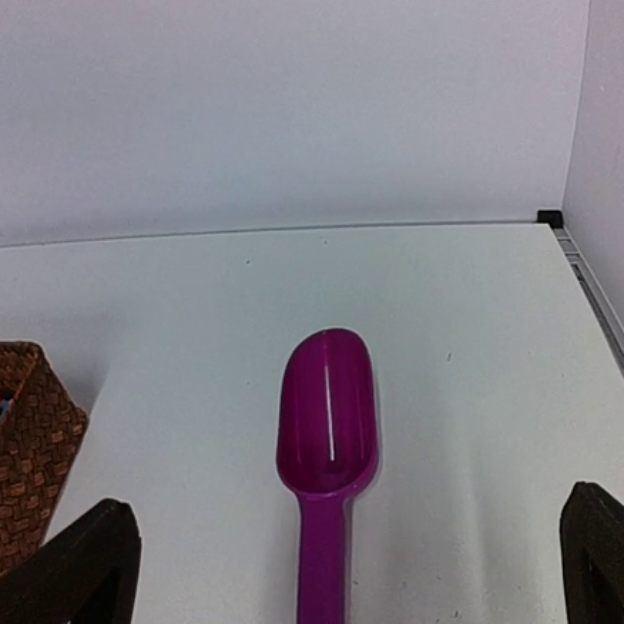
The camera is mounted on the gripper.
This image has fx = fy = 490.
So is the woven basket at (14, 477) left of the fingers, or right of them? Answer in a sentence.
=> In the photo, the woven basket at (14, 477) is found to the left of the gripper.
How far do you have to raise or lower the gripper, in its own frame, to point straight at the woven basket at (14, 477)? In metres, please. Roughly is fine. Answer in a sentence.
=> The up/down offset of the woven basket at (14, 477) from the tool axis, in the tool frame, is 0.12 metres down.
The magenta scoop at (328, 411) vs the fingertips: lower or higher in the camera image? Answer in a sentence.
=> The magenta scoop at (328, 411) is higher in the camera image.
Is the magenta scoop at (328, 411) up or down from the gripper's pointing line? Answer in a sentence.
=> In the gripper's own frame, the vertical direction toward the magenta scoop at (328, 411) is down.
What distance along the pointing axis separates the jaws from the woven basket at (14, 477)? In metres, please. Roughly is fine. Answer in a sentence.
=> The axial distance from the jaws to the woven basket at (14, 477) is 0.10 metres.
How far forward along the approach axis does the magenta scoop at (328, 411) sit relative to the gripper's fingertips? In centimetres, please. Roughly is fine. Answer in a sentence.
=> The along-axis distance from the fingertips to the magenta scoop at (328, 411) works out to 17 centimetres.
